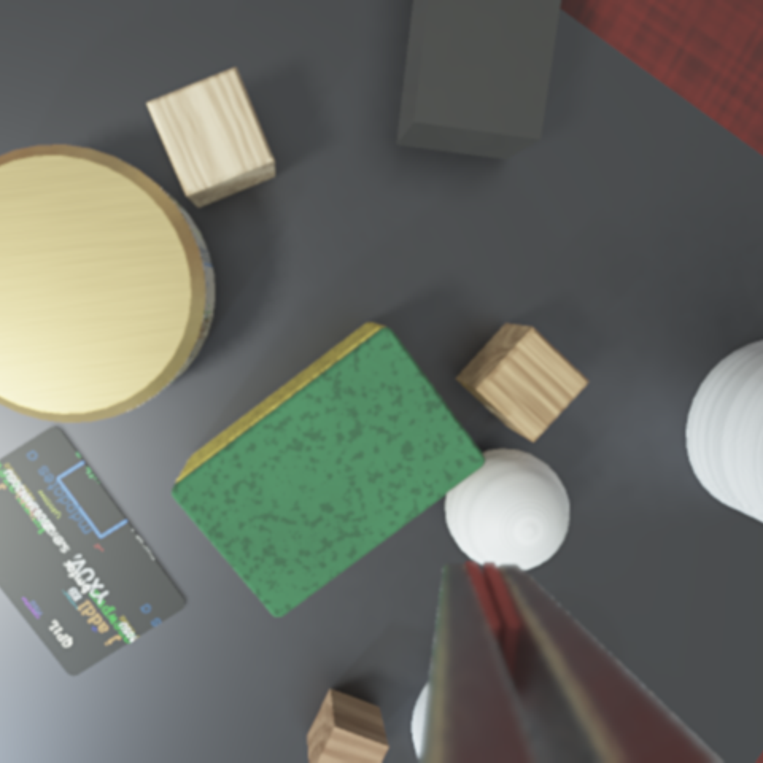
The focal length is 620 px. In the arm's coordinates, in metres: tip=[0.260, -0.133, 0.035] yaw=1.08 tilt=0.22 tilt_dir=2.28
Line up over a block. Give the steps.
Block: at (213, 137)
Going straight down, the gripper lands at: (380, 446)
Error right in the image ~ -0.051 m
Error up in the image ~ 0.096 m
Image right, in the arm's axes = (cos(yaw), sin(yaw)) = (cos(1.08), sin(1.08)) = (0.471, 0.882)
Image up, in the arm's axes = (-sin(yaw), cos(yaw)) = (-0.882, 0.471)
Move = error right * image right + error up * image up = -0.051 * (0.471, 0.882) + 0.096 * (-0.882, 0.471) = (-0.109, 0.000) m
New position = tip + move = (0.260, -0.133) + (-0.109, 0.000) = (0.151, -0.133) m
Length of the move = sqrt((-0.109)**2 + 0.000**2) = 0.109 m
Already lined up (within 0.02 m)? 0.109 >= 0.02, so no
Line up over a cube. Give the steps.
Cube: at (522, 380)
Going straight down, the gripper lands at: (380, 446)
Error right in the image ~ 0.050 m
Error up in the image ~ 0.019 m
Image right, in the arm's axes = (cos(yaw), sin(yaw)) = (cos(1.08), sin(1.08)) = (0.471, 0.882)
Image up, in the arm's axes = (-sin(yaw), cos(yaw)) = (-0.882, 0.471)
Move = error right * image right + error up * image up = 0.050 * (0.471, 0.882) + 0.019 * (-0.882, 0.471) = (0.007, 0.053) m
New position = tip + move = (0.260, -0.133) + (0.007, 0.053) = (0.267, -0.080) m
Length of the move = sqrt(0.007**2 + 0.053**2) = 0.053 m
Already lined up (within 0.02 m)? 0.053 >= 0.02, so no
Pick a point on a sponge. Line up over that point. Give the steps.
Sponge: at (326, 468)
Going straight down, the gripper lands at: (380, 446)
Error right in the image ~ -0.018 m
Error up in the image ~ -0.007 m
Image right, in the arm's axes = (cos(yaw), sin(yaw)) = (cos(1.08), sin(1.08)) = (0.471, 0.882)
Image up, in the arm's axes = (-sin(yaw), cos(yaw)) = (-0.882, 0.471)
Move = error right * image right + error up * image up = -0.018 * (0.471, 0.882) + (-0.007) * (-0.882, 0.471) = (-0.002, -0.019) m
New position = tip + move = (0.260, -0.133) + (-0.002, -0.019) = (0.258, -0.152) m
Length of the move = sqrt((-0.002)**2 + (-0.019)**2) = 0.019 m
Already lined up (within 0.02 m)? 0.019 < 0.02, so yes
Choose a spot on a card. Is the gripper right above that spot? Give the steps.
Card: at (61, 550)
Going straight down, the gripper lands at: (380, 446)
Error right in the image ~ -0.115 m
Error up in the image ~ -0.047 m
Image right, in the arm's axes = (cos(yaw), sin(yaw)) = (cos(1.08), sin(1.08)) = (0.471, 0.882)
Image up, in the arm's axes = (-sin(yaw), cos(yaw)) = (-0.882, 0.471)
Move = error right * image right + error up * image up = -0.115 * (0.471, 0.882) + (-0.047) * (-0.882, 0.471) = (-0.013, -0.124) m
New position = tip + move = (0.260, -0.133) + (-0.013, -0.124) = (0.247, -0.257) m
Length of the move = sqrt((-0.013)**2 + (-0.124)**2) = 0.125 m
Lined up (within 0.02 m)? 0.125 >= 0.02, so no
